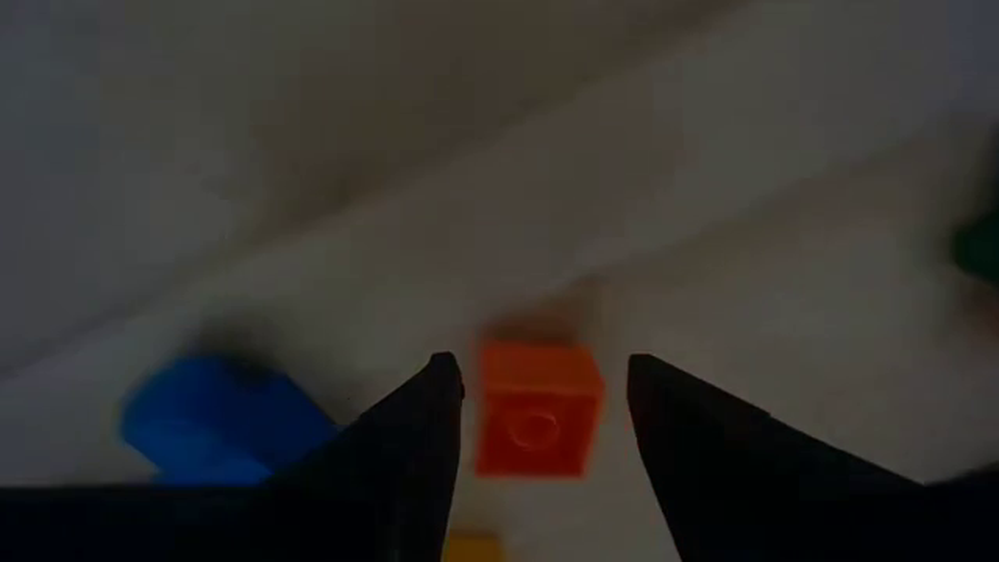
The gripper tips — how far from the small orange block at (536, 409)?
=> Approximately 20 millimeters.
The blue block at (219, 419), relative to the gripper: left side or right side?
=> Left.
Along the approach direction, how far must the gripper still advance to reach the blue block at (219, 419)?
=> Approximately 6 millimeters.
